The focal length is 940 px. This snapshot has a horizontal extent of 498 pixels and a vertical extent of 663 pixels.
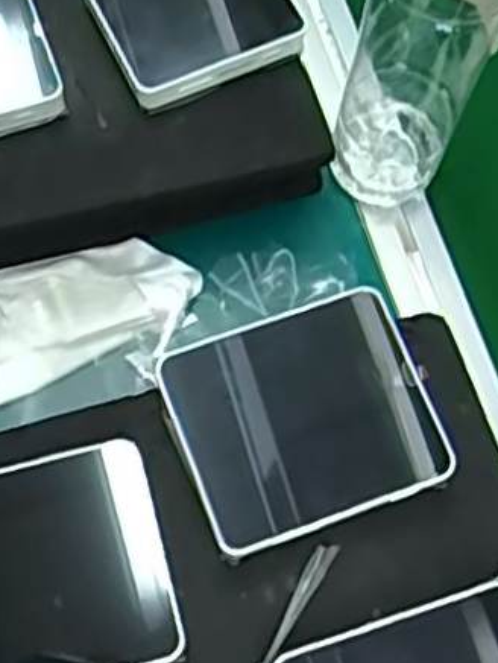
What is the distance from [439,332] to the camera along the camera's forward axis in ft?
1.323

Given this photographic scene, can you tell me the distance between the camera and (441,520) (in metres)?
0.368

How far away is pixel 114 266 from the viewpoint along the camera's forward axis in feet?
1.725

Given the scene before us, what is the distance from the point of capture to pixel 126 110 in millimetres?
496

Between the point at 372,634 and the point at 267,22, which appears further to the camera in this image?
the point at 267,22

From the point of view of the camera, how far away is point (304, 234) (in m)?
0.555

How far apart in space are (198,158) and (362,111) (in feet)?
0.428

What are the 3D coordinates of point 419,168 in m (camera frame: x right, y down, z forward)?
(0.097, -0.093, 0.546)

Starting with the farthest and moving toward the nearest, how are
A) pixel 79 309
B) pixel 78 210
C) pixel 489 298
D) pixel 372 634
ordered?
pixel 489 298 → pixel 79 309 → pixel 78 210 → pixel 372 634

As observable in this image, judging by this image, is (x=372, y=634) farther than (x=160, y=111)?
No

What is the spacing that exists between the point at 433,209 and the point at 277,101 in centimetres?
13.0

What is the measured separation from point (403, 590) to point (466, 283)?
0.288 m

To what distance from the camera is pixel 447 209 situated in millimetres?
578

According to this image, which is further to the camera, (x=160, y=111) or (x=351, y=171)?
(x=351, y=171)

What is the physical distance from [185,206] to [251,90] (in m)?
0.072

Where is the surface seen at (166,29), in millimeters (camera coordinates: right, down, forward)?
(-43, -156, 495)

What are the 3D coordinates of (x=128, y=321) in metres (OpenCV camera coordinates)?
(-0.066, -0.005, 0.515)

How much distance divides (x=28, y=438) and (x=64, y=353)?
15.0 cm

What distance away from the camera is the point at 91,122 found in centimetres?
49.4

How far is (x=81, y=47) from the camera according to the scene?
0.504 metres

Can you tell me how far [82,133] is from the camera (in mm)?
492

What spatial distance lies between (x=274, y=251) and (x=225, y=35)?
125 millimetres

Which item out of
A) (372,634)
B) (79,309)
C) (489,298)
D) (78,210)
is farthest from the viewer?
(489,298)
